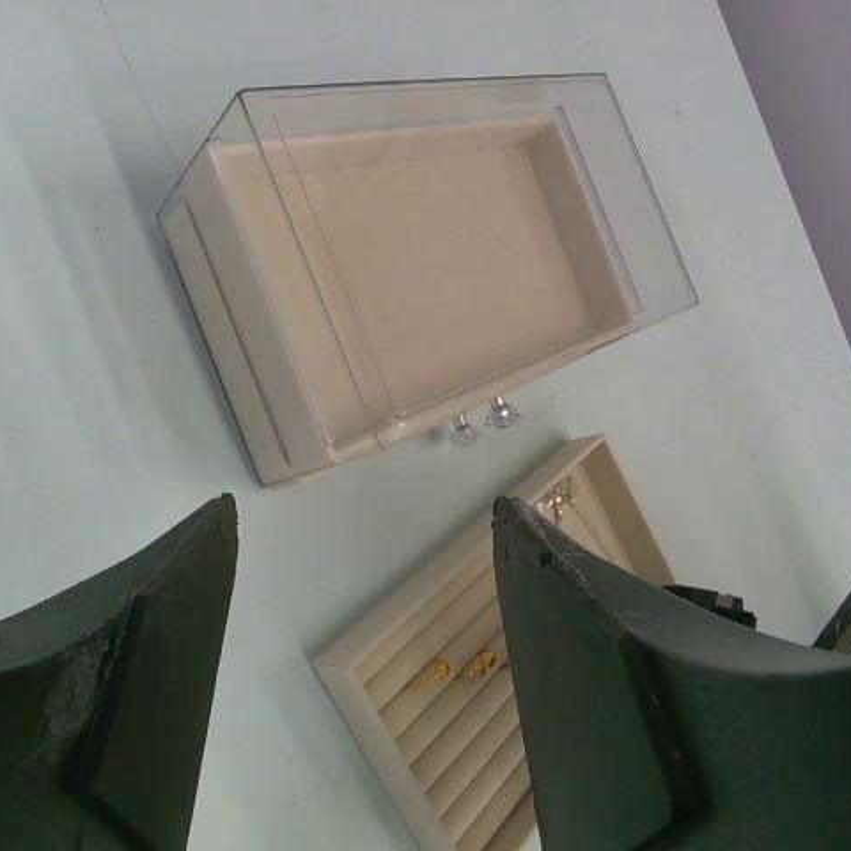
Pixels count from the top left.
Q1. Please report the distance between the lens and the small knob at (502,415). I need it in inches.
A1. I'd say 13.6 in.

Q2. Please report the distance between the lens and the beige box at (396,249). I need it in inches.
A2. I'd say 13.4 in.

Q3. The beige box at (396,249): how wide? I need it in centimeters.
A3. roughly 14.5 cm

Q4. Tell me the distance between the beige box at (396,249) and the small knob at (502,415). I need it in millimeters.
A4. Estimated: 97 mm.

